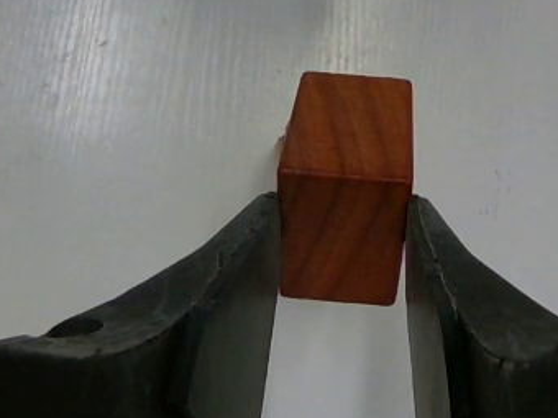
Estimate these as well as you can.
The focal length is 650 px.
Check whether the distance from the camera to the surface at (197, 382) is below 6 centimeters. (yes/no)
no
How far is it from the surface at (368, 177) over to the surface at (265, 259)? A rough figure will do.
~3 centimeters
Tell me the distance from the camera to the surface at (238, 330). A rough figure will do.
~11 centimeters
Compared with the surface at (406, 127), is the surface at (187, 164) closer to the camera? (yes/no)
no
